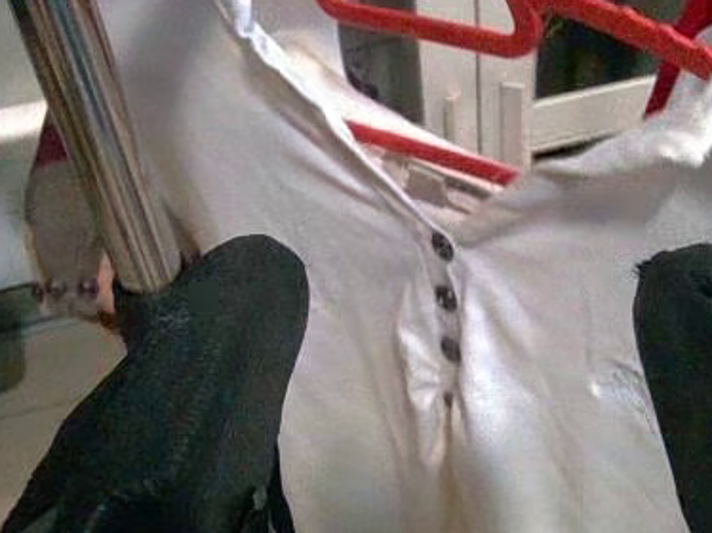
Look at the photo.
Question: Point (320, 423) — depth? Round it. Spell it out.
Answer: thirty-five centimetres

Question: Which is farther out, point (282, 18) or point (433, 499)?
Answer: point (433, 499)

Question: camera to point (532, 513) distance pls
Round it. Spell it out.
Answer: twenty-nine centimetres

Question: Which one is closer to the lens, point (652, 160) or point (286, 185), in this image?
Answer: point (652, 160)

Question: Find the real distance, not the image one, between point (652, 160) and point (332, 408). Round it. Spell it out.
Answer: nineteen centimetres

Question: the depth at point (332, 408)? Round it. Spell it out.
Answer: thirty-four centimetres

Question: how far is it point (532, 513) to point (282, 18)
Round it. Spell it out.
Answer: twenty centimetres

